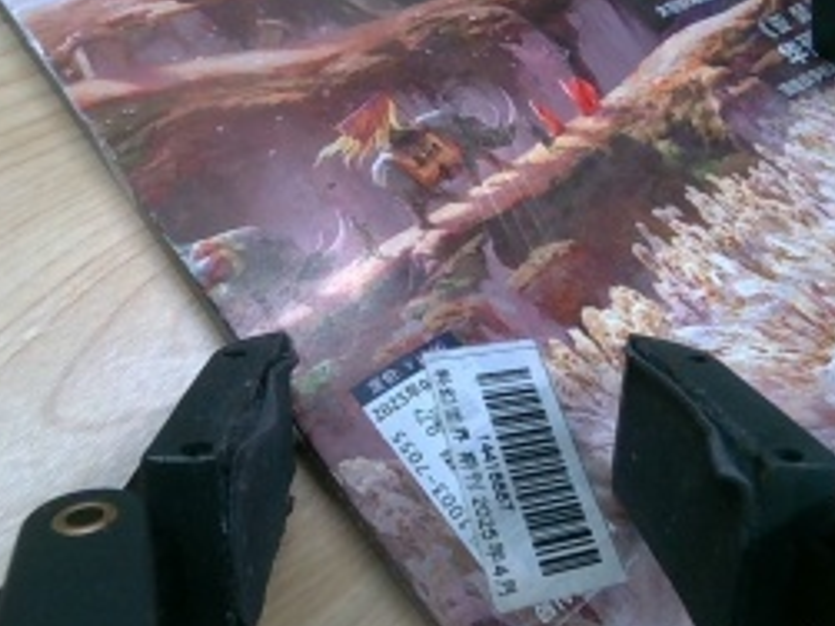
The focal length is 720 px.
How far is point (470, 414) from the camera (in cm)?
10.2
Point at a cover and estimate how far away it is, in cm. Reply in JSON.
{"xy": [470, 148], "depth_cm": 13.8}
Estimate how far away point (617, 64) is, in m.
0.163
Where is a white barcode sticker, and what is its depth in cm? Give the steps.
Location: (543, 551)
Edges: (478, 347), (561, 596)
Size in the image = sqrt((561 - 478)^2 + (596 - 347)^2) = 262 px
Real size ≈ 3.6 cm
Distance = focal length * real size / size in the image = 720 * 3.6 / 262 = 9.9 cm
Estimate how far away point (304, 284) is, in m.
0.108
